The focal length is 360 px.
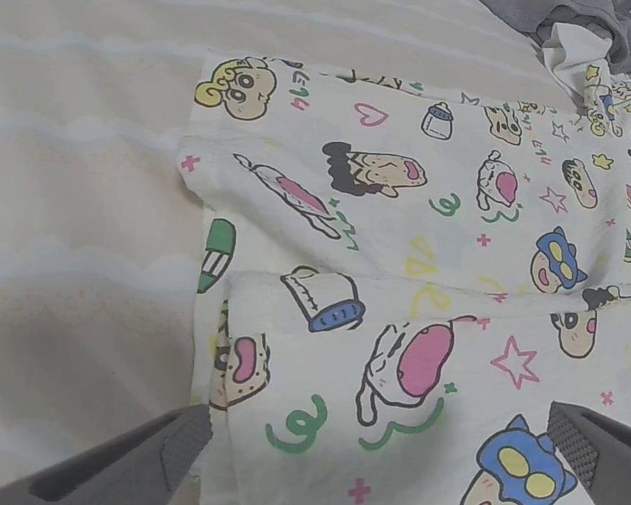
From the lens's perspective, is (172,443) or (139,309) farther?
(139,309)

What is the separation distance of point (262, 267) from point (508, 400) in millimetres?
116

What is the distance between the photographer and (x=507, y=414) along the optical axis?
0.128 metres

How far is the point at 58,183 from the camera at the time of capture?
150 millimetres

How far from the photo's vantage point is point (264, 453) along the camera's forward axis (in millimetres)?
106

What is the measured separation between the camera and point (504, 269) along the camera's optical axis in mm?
180

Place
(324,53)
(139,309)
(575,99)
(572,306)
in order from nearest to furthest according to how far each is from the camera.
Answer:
1. (139,309)
2. (572,306)
3. (324,53)
4. (575,99)

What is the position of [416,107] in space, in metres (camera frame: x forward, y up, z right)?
(0.234, 0.102, 0.069)

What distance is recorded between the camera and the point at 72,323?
0.125 m

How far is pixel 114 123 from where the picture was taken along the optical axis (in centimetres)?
17.3

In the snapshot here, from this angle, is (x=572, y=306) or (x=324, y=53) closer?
(x=572, y=306)

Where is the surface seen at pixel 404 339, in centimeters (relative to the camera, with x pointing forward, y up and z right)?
(13.4, -3.4, 3.4)

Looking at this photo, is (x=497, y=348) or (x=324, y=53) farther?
(x=324, y=53)

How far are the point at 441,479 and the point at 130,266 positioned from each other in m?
0.143

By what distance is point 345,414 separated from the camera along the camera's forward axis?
0.118m

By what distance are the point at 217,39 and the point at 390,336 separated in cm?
22.2

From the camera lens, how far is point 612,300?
0.543ft

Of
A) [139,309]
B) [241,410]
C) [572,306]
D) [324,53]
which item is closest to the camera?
[241,410]

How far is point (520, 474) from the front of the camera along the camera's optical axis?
116 millimetres

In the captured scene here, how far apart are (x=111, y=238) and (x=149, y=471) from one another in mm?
102

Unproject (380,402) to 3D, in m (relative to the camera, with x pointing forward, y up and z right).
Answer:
(0.123, -0.054, 0.022)

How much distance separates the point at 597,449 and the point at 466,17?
46.9 centimetres
